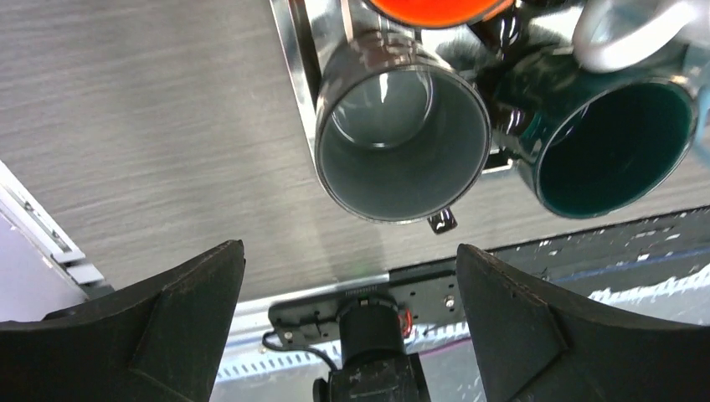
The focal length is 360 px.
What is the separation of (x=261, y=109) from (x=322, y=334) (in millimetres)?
260

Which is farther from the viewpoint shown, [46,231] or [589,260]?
[589,260]

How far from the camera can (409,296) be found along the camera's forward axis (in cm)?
37.9

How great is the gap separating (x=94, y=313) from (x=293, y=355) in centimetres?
39.1

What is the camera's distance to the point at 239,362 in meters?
0.426

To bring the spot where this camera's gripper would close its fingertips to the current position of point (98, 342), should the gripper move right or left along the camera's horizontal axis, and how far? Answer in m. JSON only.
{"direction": "left", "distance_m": 0.044}

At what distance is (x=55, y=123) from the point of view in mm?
245

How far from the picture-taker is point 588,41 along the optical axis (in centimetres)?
18.7

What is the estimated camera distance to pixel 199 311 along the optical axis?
4.18 inches

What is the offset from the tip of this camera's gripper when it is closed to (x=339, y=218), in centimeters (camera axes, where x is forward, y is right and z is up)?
(17.0, -1.1, 0.5)

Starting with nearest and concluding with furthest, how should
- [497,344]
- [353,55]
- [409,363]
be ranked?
[497,344] → [353,55] → [409,363]

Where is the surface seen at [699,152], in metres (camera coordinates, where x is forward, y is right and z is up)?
(0.318, 0.306, 0.046)

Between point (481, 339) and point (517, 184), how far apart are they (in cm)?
23.2

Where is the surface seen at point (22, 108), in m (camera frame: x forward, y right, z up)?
(0.237, -0.220, 0.063)

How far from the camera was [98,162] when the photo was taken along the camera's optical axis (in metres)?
0.264

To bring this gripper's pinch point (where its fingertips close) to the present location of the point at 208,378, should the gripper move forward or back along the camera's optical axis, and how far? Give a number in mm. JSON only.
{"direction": "back", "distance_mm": 36}

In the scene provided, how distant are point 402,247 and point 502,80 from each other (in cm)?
17.1

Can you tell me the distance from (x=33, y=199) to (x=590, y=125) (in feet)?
1.388

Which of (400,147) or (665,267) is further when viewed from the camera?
(665,267)

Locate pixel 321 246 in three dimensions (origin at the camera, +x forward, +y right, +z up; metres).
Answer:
(0.336, -0.030, -0.040)

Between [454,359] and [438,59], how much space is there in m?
0.408

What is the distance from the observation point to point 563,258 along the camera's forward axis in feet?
1.246

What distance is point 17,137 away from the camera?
0.248 m

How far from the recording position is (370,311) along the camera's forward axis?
0.351 m

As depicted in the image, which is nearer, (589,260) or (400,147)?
(400,147)

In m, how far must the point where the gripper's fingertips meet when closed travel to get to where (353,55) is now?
0.109

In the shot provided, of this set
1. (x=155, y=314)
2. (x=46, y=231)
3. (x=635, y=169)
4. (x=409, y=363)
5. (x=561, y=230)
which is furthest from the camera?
(x=561, y=230)
